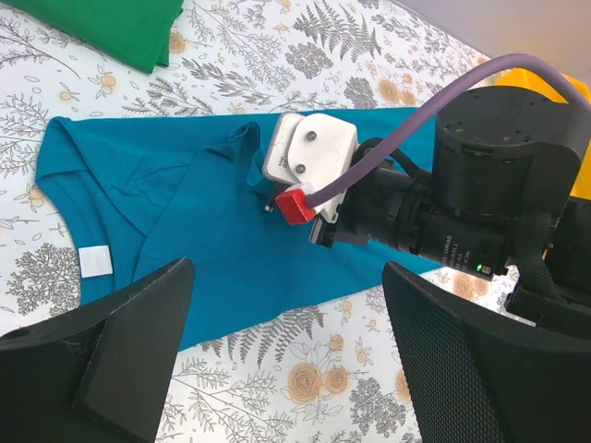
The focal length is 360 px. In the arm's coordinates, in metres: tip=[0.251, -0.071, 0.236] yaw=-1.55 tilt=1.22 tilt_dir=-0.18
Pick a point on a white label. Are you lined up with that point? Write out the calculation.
White label: pixel (95, 257)
Going straight down, the gripper lands at: (172, 302)
Error right in the picture ≈ -0.069 m
Error up in the picture ≈ 0.034 m
Picture right, in the arm's axes = (cos(yaw), sin(yaw)) = (cos(-1.55), sin(-1.55)) = (0.021, -1.000)
Picture up, in the arm's axes = (-sin(yaw), cos(yaw)) = (1.000, 0.021)
Move = error right × picture right + error up × picture up = -0.069 × (0.021, -1.000) + 0.034 × (1.000, 0.021) = (0.033, 0.070) m
New position = tip + move = (0.251, -0.071) + (0.033, 0.070) = (0.284, -0.001) m
Distance to move = √(0.033² + 0.070²) = 0.077 m
Lined up (within 0.02 m)? 0.077 ≥ 0.02, so no
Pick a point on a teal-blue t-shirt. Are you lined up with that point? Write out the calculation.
Teal-blue t-shirt: pixel (161, 189)
Going straight down, the gripper lands at: (172, 302)
Error right in the picture ≈ -0.022 m
Error up in the picture ≈ 0.105 m
Picture right, in the arm's axes = (cos(yaw), sin(yaw)) = (cos(-1.55), sin(-1.55)) = (0.021, -1.000)
Picture up, in the arm's axes = (-sin(yaw), cos(yaw)) = (1.000, 0.021)
Move = error right × picture right + error up × picture up = -0.022 × (0.021, -1.000) + 0.105 × (1.000, 0.021) = (0.105, 0.024) m
New position = tip + move = (0.251, -0.071) + (0.105, 0.024) = (0.356, -0.047) m
Distance to move = √(0.105² + 0.024²) = 0.108 m
Lined up (within 0.02 m)? 0.108 ≥ 0.02, so no
